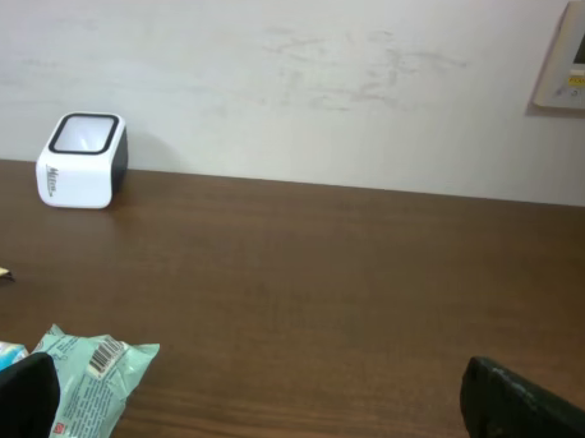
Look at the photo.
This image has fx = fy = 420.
The off-center distance of the black-striped printed barcode located at x=110, y=349 from the gripper centerline is 9.7cm left.
The along-axis distance from the fingertips to the black-striped printed barcode located at x=110, y=349 works out to 13.9cm.
